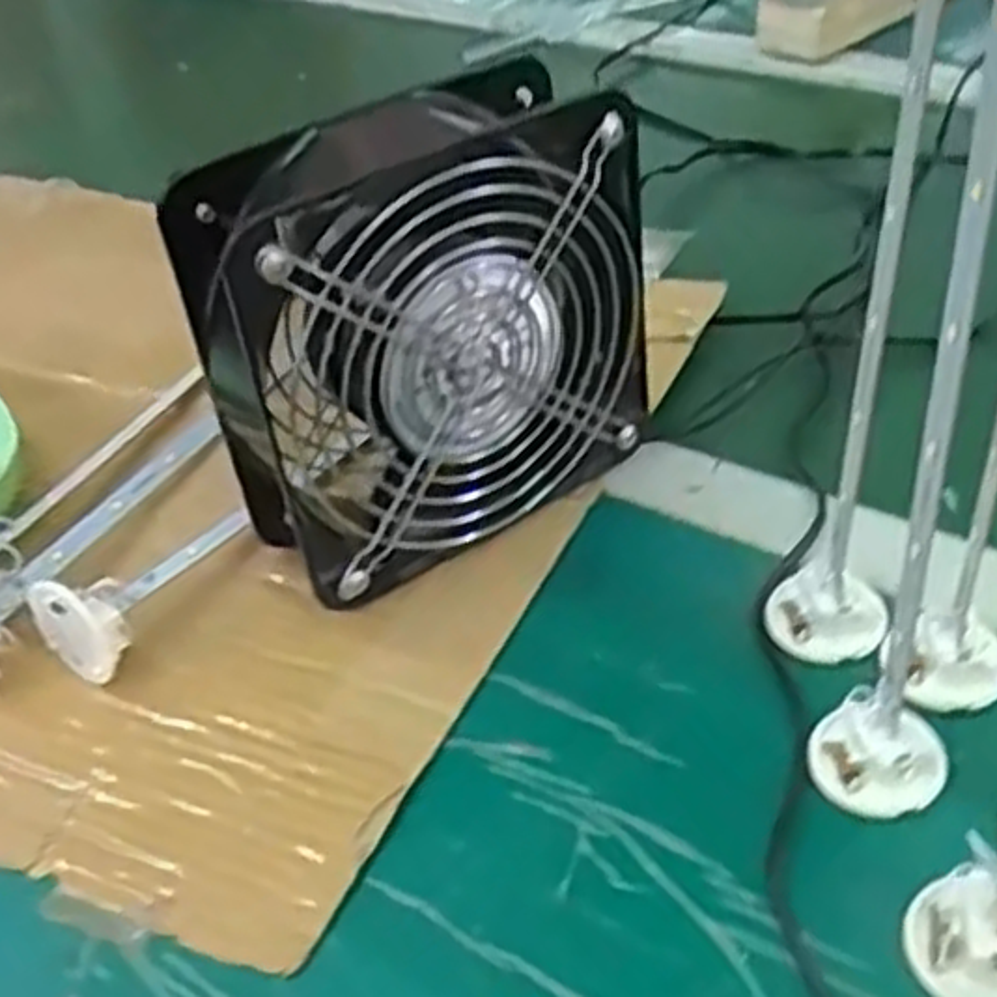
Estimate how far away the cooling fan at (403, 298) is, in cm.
42.4
